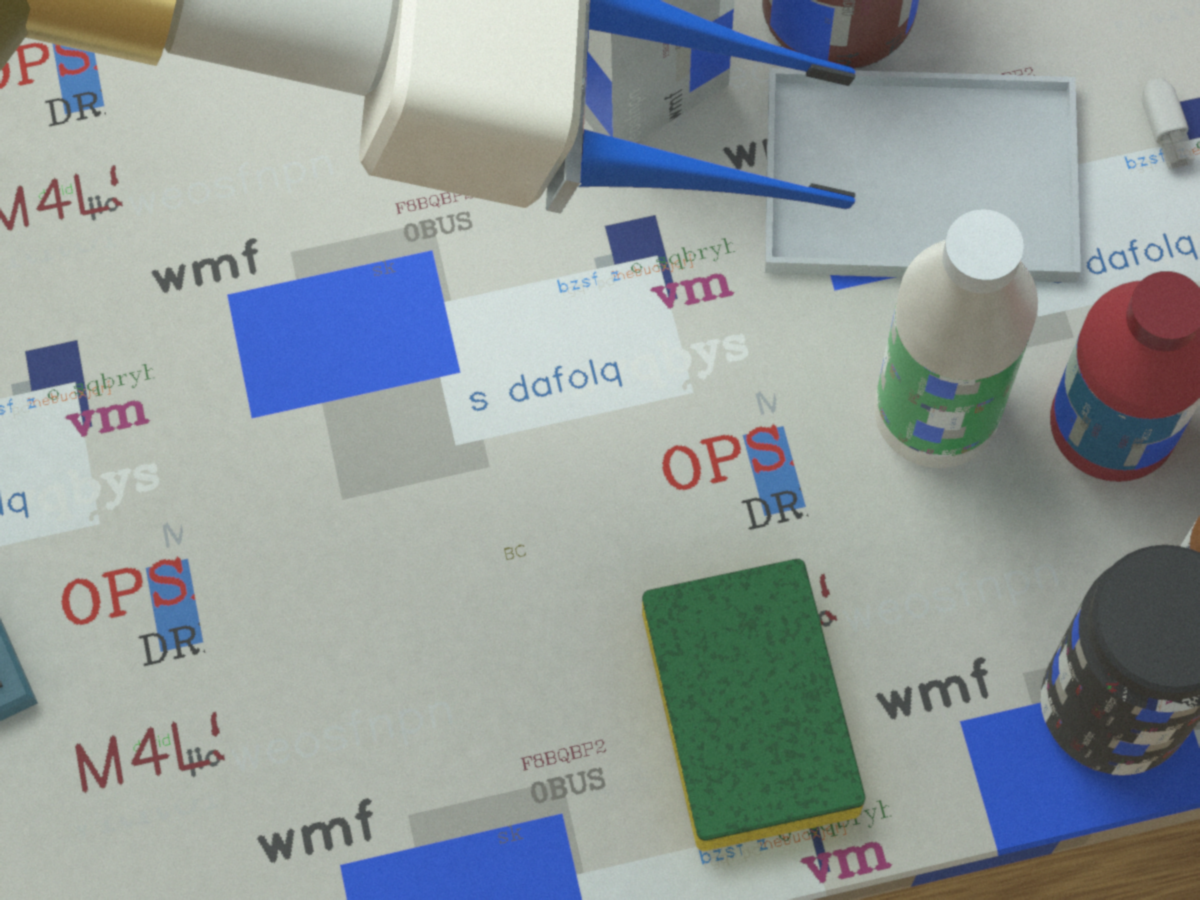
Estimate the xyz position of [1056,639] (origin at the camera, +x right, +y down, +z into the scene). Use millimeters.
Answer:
(198, 82, 1123)

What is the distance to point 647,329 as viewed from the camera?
46.38 inches

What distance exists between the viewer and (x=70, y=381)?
117.3cm

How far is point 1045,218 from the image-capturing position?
119.2 centimetres

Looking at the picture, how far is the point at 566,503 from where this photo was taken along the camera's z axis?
1.149 metres

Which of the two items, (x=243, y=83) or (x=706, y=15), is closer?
(x=706, y=15)

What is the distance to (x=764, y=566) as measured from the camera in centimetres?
110.8

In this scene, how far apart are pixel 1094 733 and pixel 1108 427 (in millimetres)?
133

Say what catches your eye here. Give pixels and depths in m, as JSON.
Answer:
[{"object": "jar", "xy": [1129, 664], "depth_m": 0.986}, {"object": "bottle", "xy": [956, 342], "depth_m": 1.033}]

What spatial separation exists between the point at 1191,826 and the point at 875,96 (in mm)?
978

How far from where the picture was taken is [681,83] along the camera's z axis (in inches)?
46.76

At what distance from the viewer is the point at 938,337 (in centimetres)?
103.5

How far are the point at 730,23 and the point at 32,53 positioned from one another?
33.7 cm

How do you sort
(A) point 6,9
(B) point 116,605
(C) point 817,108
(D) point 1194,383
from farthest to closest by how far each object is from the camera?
(C) point 817,108 > (B) point 116,605 > (D) point 1194,383 > (A) point 6,9

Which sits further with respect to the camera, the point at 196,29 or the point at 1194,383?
the point at 1194,383

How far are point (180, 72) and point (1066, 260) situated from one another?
426 millimetres

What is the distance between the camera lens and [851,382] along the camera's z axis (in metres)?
1.167

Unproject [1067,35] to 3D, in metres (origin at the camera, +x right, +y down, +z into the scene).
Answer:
(0.223, -0.197, 1.229)
